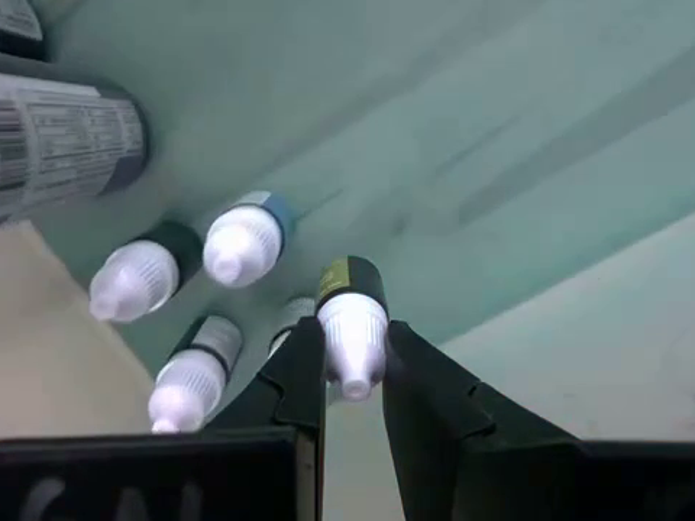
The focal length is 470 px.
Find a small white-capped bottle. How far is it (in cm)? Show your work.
Location: (151, 267)
Endpoints: (120, 248), (167, 298)
Size in pixels = sqrt((167 - 120)^2 + (298 - 248)^2) = 69 px
Physical size ≈ 1.7 cm
Distance from the camera = focal length * physical size / size in pixels = 470 * 1.7 / 69 = 11.6 cm
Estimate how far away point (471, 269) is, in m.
0.147
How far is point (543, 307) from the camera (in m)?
0.150
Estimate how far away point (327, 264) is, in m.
0.148
